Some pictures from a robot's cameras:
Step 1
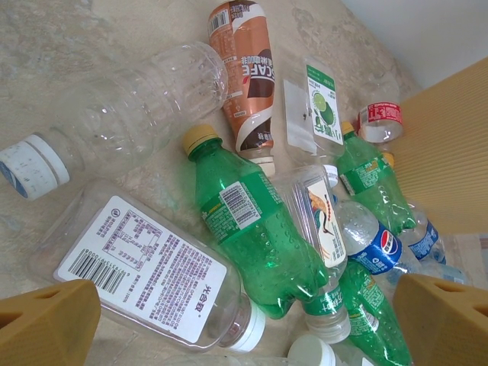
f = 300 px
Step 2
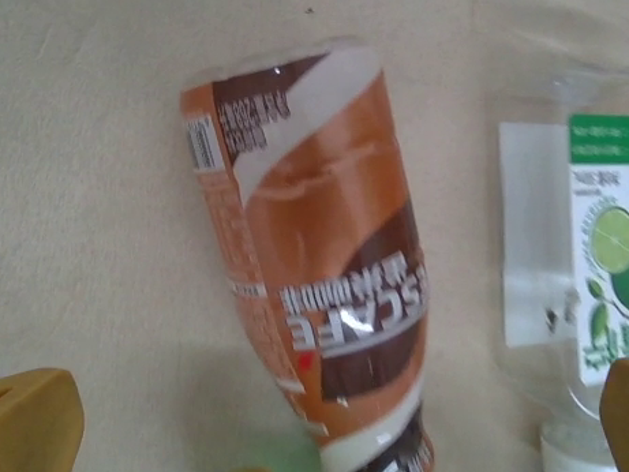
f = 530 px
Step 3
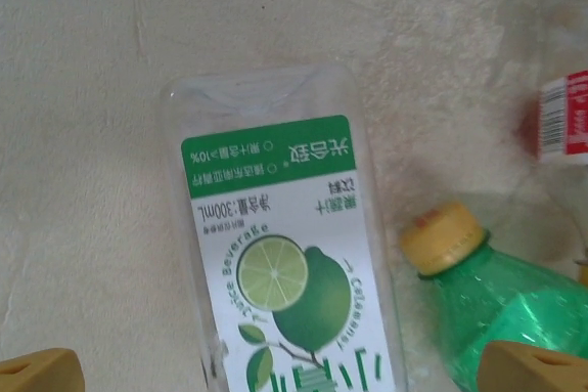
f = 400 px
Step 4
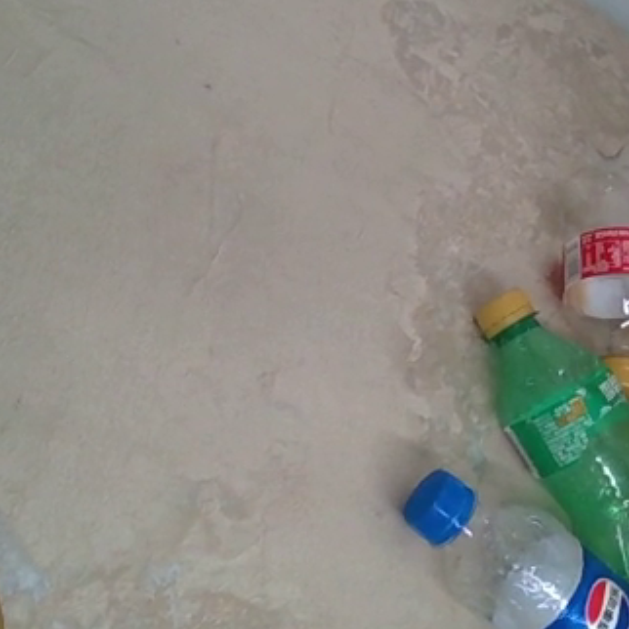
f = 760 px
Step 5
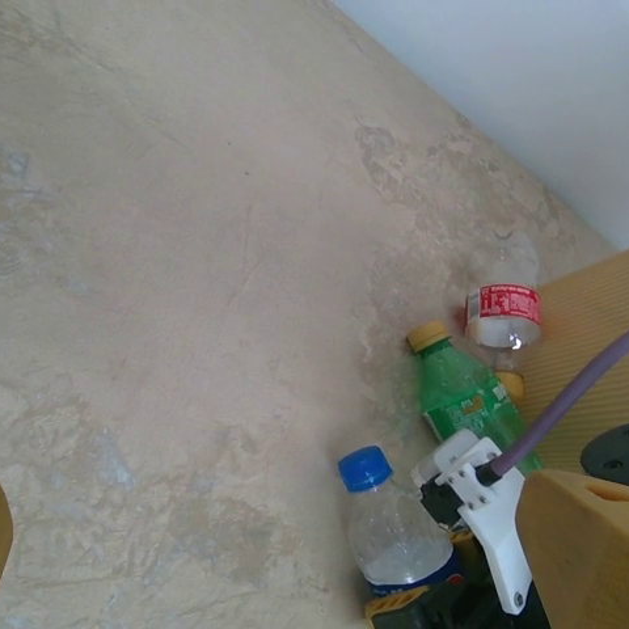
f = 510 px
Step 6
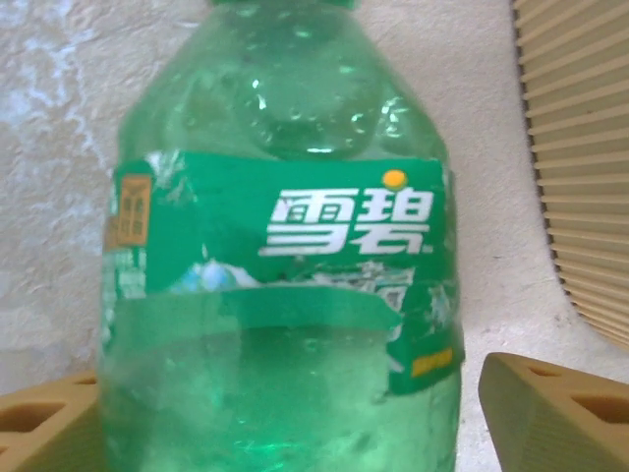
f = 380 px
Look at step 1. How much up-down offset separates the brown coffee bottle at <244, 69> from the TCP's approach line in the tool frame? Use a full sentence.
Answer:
The vertical component of the brown coffee bottle at <244, 69>'s offset from the gripper axis, in the wrist image, is 4.6 centimetres up.
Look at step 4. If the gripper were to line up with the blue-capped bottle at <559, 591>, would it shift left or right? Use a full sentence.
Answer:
Measured against the claw, the blue-capped bottle at <559, 591> lies right.
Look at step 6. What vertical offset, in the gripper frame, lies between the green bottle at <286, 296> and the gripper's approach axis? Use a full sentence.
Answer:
The gripper-frame vertical offset from the gripper line to the green bottle at <286, 296> comes out to 3.9 centimetres up.
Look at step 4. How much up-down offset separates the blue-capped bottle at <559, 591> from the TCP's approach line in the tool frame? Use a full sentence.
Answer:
In the tool frame, the up-or-down offset from the tool line to the blue-capped bottle at <559, 591> is 18.5 centimetres down.
